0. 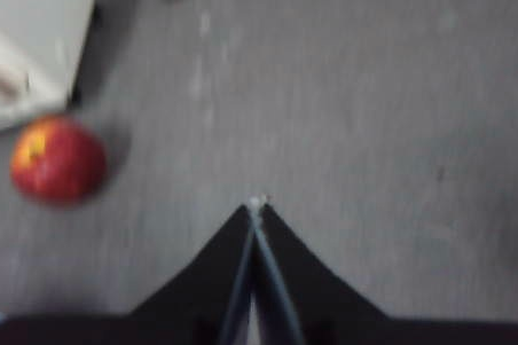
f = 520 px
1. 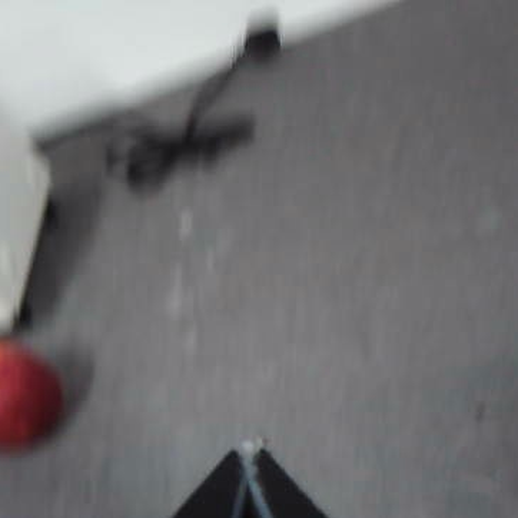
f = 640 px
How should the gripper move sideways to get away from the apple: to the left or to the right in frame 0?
right

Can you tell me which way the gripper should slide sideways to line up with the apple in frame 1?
left

